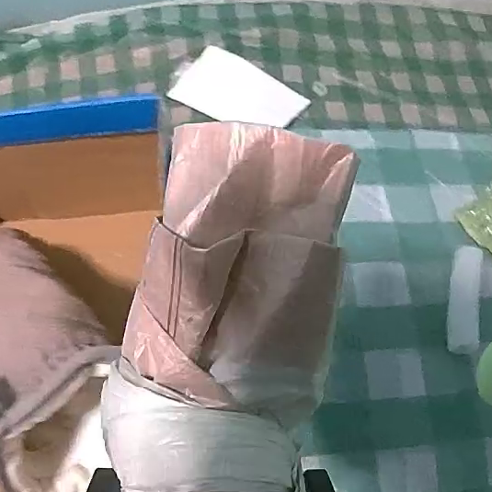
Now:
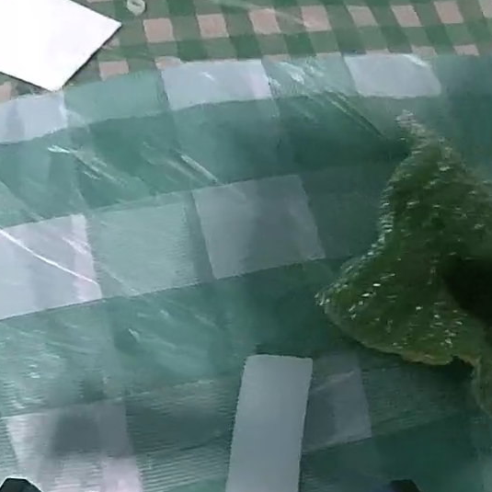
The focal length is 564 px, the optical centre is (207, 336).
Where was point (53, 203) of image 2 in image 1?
[370, 179]
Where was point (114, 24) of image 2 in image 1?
[305, 101]
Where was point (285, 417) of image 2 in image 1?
[473, 274]
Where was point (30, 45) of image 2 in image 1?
[243, 105]
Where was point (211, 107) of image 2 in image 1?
[435, 150]
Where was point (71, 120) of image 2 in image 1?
[375, 145]
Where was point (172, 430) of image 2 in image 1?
[424, 278]
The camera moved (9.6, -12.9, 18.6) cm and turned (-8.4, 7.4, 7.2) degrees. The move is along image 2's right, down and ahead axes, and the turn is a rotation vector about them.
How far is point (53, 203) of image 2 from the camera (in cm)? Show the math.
Match in image 1: (370, 179)
Lens distortion: too large to triangulate
Depth ≈ 17.0 cm
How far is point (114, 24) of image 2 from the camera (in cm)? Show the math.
Match in image 1: (305, 101)
Lens distortion: too large to triangulate
Depth ≈ 53.8 cm
